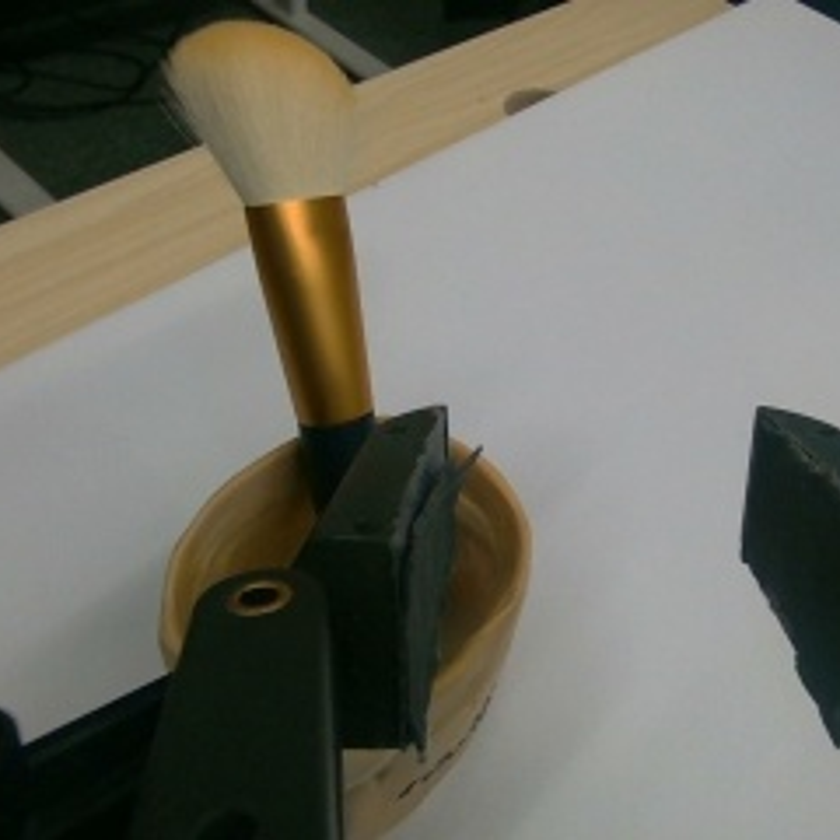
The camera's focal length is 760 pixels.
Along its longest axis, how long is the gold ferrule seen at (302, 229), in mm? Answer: Roughly 46 mm
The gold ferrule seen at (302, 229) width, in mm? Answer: Roughly 17 mm
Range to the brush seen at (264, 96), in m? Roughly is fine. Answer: Roughly 0.13 m
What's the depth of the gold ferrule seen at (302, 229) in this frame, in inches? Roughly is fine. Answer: Roughly 6 in
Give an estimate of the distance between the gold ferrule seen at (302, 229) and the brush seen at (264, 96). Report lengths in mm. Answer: Roughly 23 mm
